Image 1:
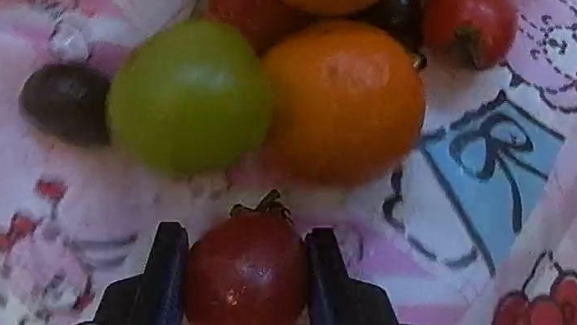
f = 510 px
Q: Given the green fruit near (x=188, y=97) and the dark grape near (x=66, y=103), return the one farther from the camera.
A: the dark grape
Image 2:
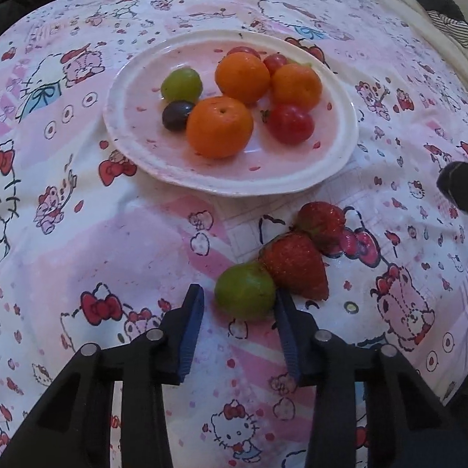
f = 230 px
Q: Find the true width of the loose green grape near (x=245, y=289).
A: 0.032 meters
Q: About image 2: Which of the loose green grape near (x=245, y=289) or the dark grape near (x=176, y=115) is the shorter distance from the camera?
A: the loose green grape
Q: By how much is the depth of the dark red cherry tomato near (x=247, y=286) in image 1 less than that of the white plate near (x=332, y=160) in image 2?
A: 0.038 meters
